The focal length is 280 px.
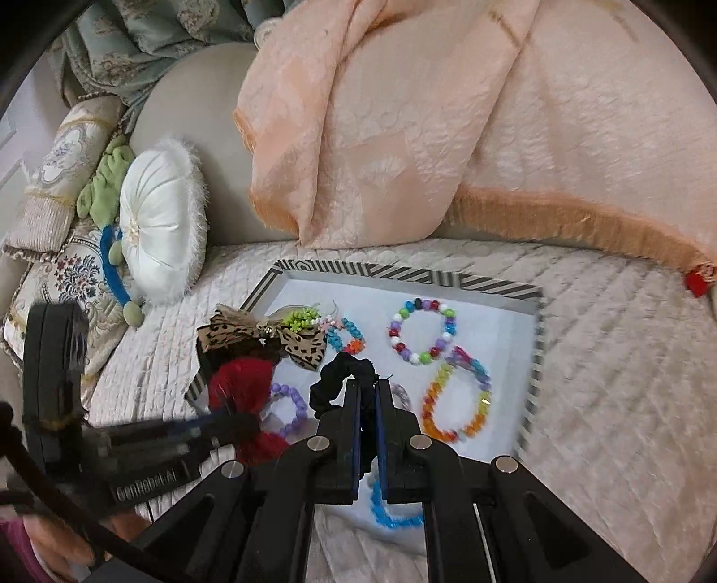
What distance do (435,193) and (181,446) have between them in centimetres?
30.4

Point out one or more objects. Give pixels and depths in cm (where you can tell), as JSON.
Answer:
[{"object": "white round cushion", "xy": [156, 219], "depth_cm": 40.7}, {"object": "striped-rim tray", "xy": [403, 273], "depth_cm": 27.9}, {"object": "leopard bow", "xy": [304, 345], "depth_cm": 28.2}, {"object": "peach fringed blanket", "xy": [448, 112], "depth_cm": 19.9}, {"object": "black scrunchie", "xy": [344, 371]}]

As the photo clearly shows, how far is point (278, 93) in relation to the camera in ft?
0.86

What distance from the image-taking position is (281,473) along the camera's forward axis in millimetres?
65

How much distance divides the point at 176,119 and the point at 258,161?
32.4cm

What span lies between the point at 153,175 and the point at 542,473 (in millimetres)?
717

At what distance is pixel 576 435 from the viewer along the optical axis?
0.15 metres

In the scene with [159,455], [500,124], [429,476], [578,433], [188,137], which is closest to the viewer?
[429,476]

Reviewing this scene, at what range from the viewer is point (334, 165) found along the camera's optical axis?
0.32m

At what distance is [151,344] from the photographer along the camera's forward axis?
0.45m

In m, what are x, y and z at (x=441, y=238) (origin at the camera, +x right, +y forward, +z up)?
(0.104, 0.336, 0.102)

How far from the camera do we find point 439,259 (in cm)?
32.0

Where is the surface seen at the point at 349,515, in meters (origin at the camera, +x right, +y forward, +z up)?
(-0.008, 0.178, -0.155)

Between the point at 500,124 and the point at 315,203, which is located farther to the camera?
the point at 315,203

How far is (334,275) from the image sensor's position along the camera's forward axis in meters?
0.34

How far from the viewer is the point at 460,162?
0.23 meters

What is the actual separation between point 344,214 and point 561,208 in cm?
27.8

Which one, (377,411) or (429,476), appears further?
(377,411)
